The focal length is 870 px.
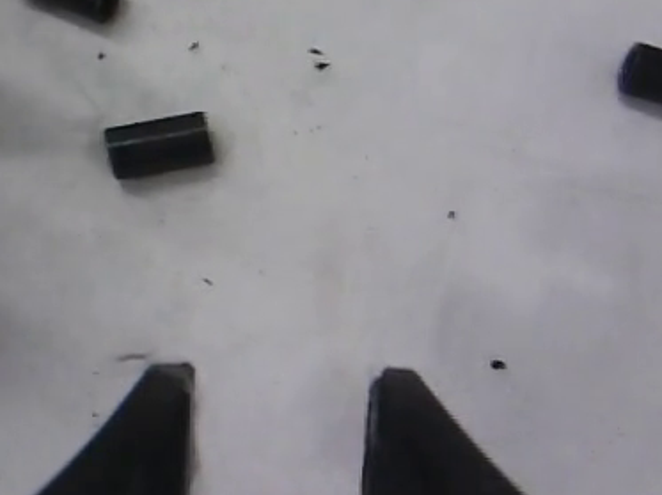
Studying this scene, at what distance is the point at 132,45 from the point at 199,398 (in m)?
0.125

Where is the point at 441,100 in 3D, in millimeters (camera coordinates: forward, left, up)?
(304, -38, 51)

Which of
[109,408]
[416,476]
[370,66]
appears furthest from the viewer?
[370,66]

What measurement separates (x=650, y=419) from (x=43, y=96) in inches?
8.85

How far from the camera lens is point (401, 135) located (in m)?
0.300

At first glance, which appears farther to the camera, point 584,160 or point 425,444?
point 584,160

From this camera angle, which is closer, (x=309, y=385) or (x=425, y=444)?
(x=425, y=444)

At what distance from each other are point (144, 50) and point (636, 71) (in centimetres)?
16.9

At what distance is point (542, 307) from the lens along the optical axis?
289 mm

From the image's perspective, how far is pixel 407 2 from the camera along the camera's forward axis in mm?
313

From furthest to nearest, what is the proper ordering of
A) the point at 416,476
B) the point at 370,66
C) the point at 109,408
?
the point at 370,66 → the point at 109,408 → the point at 416,476

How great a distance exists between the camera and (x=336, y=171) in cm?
29.5

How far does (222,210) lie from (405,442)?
0.659 feet

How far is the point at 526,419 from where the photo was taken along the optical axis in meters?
0.279

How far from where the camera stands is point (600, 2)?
31.8 centimetres

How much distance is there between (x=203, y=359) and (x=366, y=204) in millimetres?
74

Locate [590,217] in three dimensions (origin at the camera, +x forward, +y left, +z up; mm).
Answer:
(298, -86, 10)

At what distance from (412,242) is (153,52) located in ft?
0.368

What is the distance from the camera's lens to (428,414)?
101 millimetres

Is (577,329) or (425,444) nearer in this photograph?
(425,444)

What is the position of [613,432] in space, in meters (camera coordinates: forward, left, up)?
(0.280, -0.087, -0.057)

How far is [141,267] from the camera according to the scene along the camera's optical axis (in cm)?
28.3

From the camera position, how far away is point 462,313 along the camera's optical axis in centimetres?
28.6
